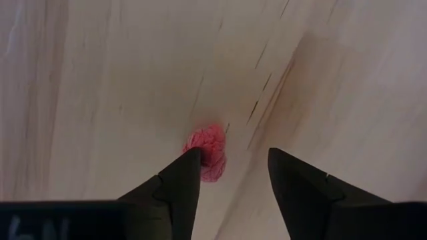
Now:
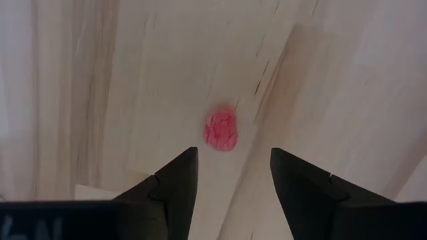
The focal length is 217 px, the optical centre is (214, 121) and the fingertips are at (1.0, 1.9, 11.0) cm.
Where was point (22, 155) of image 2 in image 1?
out of view
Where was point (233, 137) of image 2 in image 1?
[220, 164]
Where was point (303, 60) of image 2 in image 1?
[312, 75]
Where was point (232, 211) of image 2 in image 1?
out of view
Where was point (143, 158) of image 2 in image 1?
[105, 183]
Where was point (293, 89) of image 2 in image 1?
[298, 110]
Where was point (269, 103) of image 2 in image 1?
[268, 125]
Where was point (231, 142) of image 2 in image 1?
[217, 170]
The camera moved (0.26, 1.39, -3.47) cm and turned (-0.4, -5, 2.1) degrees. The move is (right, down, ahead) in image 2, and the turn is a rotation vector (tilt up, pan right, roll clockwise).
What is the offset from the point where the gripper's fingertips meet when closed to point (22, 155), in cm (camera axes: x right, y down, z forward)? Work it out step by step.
In image 1: out of view, so can't triangulate
Depth by eye ≈ 17.5 cm
Right of the camera ≈ -15.8 cm
Down from the camera ≈ 2.7 cm
From the fingertips = (right, down, depth) - fingertips = (-15.8, 2.7, 17.5) - (1.0, 1.9, 11.0) = (-16.8, 0.8, 6.5) cm
Would closing now pinch that exact spot? no
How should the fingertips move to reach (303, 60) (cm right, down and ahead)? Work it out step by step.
In image 1: (312, 75)
Lens distortion: small
With the camera's turn undone = (312, 75) rotated by (0.4, 5, -2.1) degrees = (334, 67)
Parallax in x = 334 - 303 = 31 px
Pixels from centre = 334 - 214 = 120 px
Depth = (focal length * move right - pixels from centre * move ahead) / parallax = (217 * 0.26 - 120 * (-3.47)) / 31 = (56.42 - (-416.4)) / 31 = 472.82 / 31 = 15.3 cm
Right of the camera = (x - centre x) * depth / focal length = (303 - 214) * 15.3 / 217 = 6.3 cm
Down from the camera = (y - centre y) * depth / focal length = (60 - 121) * 15.3 / 217 = -4.3 cm
From the fingertips = (right, down, depth) - fingertips = (6.3, -4.3, 15.3) - (1.0, 1.9, 11.0) = (5.3, -6.2, 4.3) cm
Would closing now pinch that exact spot? no
